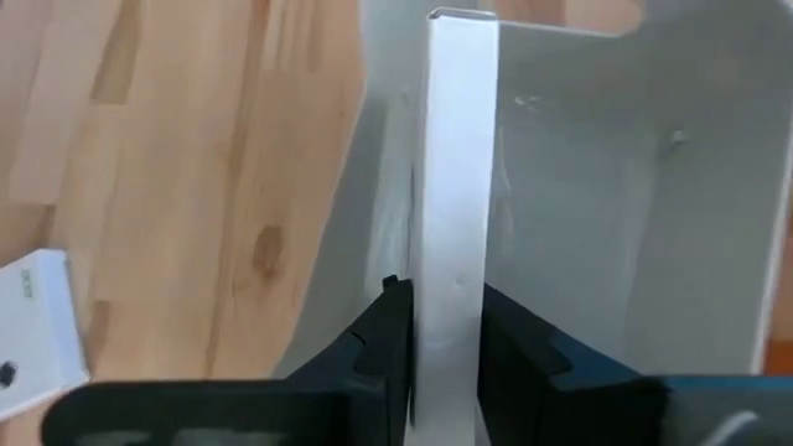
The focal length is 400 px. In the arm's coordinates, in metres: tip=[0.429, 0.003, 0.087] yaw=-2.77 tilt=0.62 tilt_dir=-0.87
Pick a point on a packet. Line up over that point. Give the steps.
Packet: pixel (459, 149)
Spot straight below the gripper: (442, 294)
Offset right in the image: about 0.009 m
Offset up in the image: about 0.026 m
Image right, in the arm's axes = (cos(yaw), sin(yaw)) = (cos(-2.77), sin(-2.77)) = (-0.932, -0.363)
Image up, in the arm's axes = (-sin(yaw), cos(yaw)) = (0.363, -0.932)
Move = offset right * image right + offset up * image up = 0.009 * (-0.932, -0.363) + 0.026 * (0.363, -0.932) = (0.001, -0.027) m
New position = tip + move = (0.429, 0.003) + (0.001, -0.027) = (0.430, -0.024) m
Length of the move = sqrt(0.001^2 + (-0.027)^2) = 0.027 m
Lined up before the move (within 0.02 m)? 0.027 >= 0.02, so no
